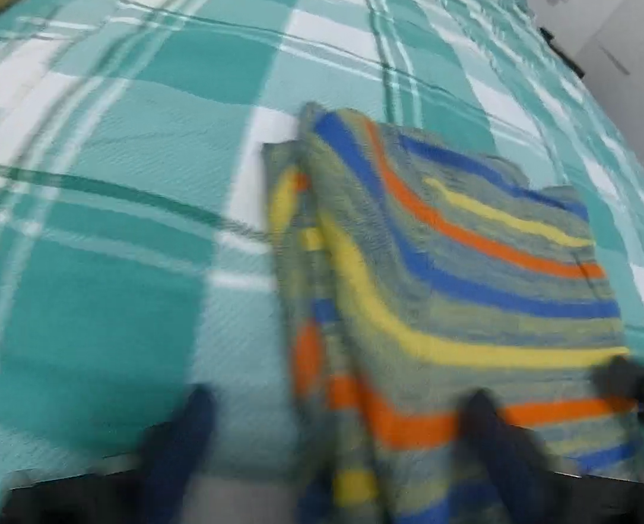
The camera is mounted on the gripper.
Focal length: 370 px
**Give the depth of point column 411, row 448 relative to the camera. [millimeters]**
91 mm

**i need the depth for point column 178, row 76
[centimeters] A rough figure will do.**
16 cm

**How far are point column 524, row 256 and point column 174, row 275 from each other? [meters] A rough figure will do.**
0.16 m

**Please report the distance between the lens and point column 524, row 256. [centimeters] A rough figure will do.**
17 cm

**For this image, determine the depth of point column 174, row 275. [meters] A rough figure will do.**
0.11 m

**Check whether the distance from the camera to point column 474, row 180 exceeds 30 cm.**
no

